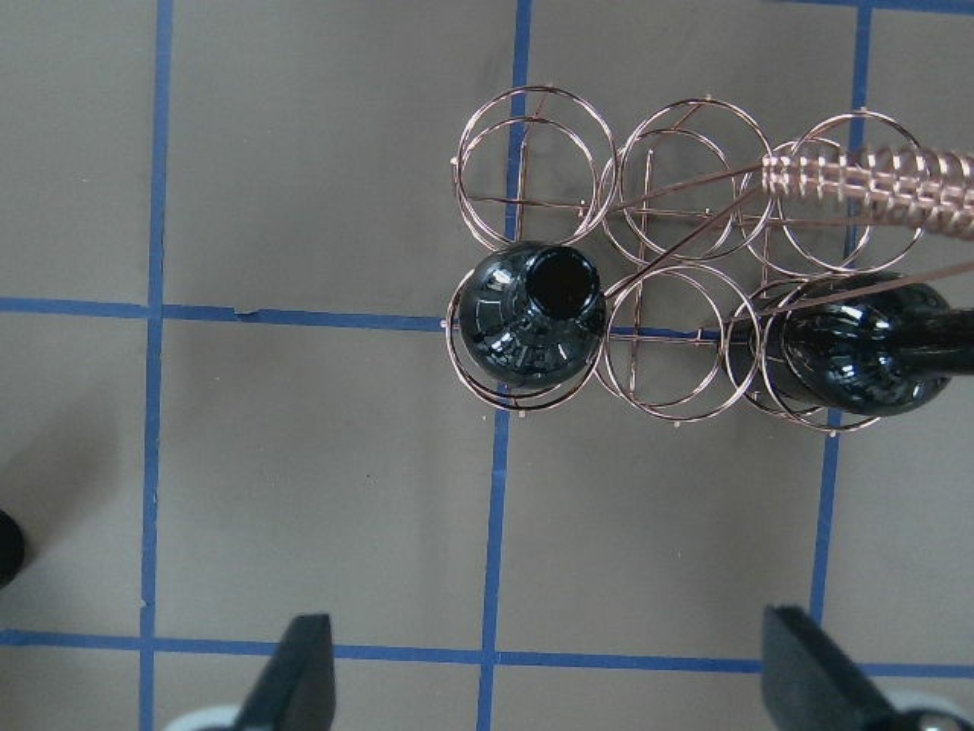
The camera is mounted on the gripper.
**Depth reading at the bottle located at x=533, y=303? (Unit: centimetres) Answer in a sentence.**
The camera is separated from the bottle located at x=533, y=303 by 24.0 cm.

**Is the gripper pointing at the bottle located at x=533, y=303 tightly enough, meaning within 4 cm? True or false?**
false

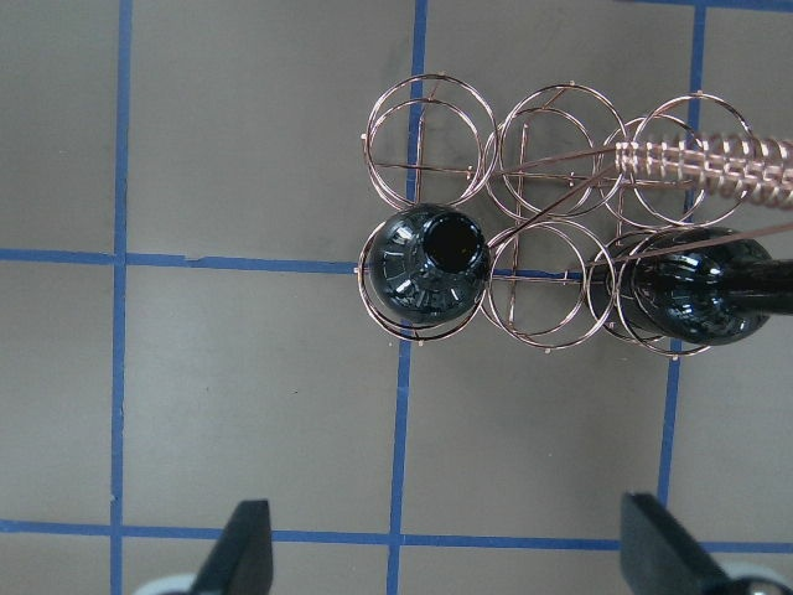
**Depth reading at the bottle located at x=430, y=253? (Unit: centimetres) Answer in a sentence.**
The camera is separated from the bottle located at x=430, y=253 by 23.7 cm.

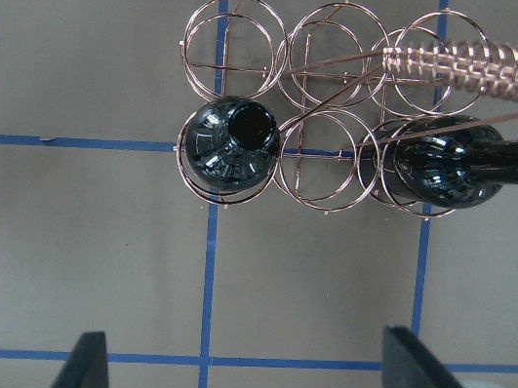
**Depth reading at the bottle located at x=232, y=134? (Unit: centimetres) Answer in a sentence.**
The camera is separated from the bottle located at x=232, y=134 by 23.5 cm.

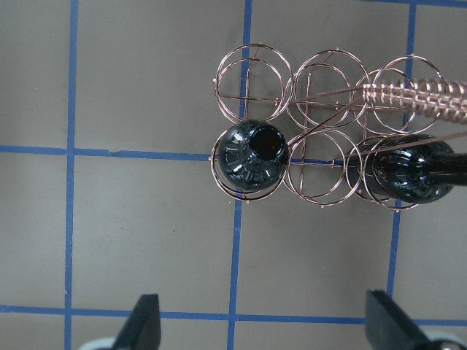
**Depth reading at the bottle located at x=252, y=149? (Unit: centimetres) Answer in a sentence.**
The camera is separated from the bottle located at x=252, y=149 by 23.7 cm.

